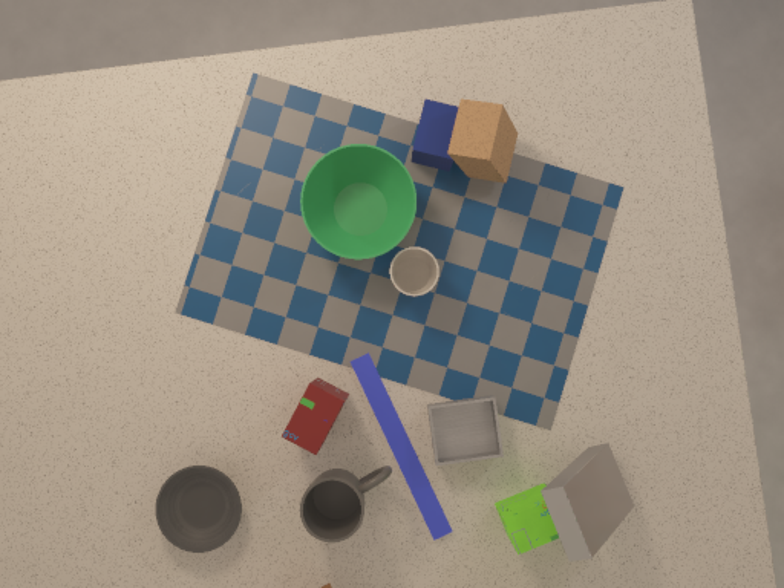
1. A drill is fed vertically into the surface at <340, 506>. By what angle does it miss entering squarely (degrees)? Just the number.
0
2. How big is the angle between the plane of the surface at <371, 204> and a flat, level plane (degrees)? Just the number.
0
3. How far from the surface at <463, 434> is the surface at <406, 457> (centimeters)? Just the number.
7.5
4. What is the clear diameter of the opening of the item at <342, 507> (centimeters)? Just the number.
6.6
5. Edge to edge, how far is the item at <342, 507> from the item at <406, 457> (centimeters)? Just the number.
2.4
